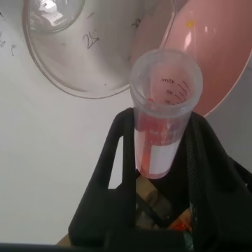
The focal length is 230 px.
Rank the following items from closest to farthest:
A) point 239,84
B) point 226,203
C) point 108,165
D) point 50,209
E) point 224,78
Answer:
1. point 226,203
2. point 108,165
3. point 224,78
4. point 50,209
5. point 239,84

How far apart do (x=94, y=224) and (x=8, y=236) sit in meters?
0.308

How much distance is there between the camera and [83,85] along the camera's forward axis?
9.66 inches

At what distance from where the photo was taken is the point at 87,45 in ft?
0.729

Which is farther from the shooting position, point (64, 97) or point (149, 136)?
point (64, 97)

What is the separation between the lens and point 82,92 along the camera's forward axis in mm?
249

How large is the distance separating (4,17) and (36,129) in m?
0.109

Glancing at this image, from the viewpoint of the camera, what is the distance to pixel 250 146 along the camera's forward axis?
56.0cm

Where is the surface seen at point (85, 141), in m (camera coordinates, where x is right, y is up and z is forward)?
(-0.051, -0.020, 0.293)

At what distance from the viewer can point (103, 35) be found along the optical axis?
0.225 meters

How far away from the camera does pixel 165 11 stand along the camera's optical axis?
0.183 m

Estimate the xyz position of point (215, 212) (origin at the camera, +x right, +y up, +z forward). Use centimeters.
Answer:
(2.8, -2.7, 6.9)

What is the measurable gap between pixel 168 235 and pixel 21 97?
7.67 inches

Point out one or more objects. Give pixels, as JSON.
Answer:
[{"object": "beaker", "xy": [78, 52]}]

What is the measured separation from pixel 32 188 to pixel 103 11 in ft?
0.718

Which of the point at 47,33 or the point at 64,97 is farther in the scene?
the point at 64,97

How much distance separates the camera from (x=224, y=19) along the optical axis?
0.245 metres

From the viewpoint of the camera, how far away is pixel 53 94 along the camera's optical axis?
23.2cm
